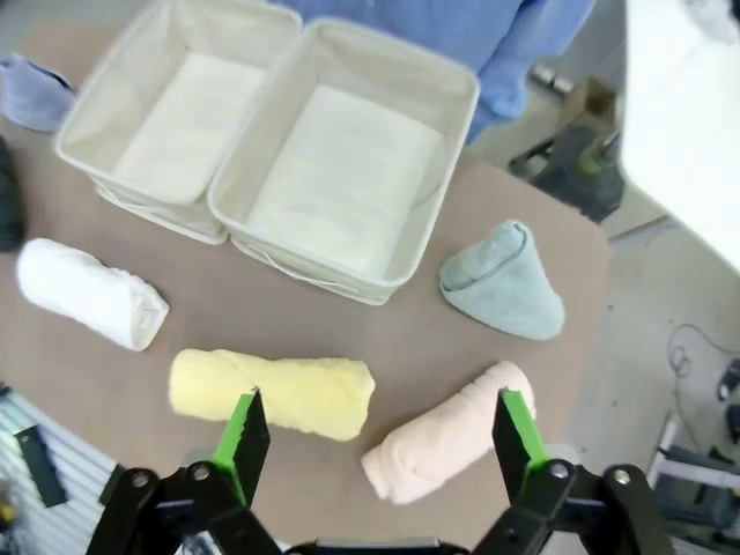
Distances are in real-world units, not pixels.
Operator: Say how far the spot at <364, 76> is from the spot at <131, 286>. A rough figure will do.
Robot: About 40 cm.
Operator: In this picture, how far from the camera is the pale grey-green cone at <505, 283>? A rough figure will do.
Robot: About 42 cm.
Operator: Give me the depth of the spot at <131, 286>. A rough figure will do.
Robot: About 43 cm.
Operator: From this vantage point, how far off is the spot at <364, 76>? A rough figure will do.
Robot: About 51 cm.
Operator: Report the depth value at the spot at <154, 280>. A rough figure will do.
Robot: About 50 cm.
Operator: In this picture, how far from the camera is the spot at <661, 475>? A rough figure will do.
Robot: About 149 cm.
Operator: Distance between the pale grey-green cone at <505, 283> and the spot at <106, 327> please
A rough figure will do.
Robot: About 45 cm.
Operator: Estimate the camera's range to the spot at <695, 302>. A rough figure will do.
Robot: About 174 cm.
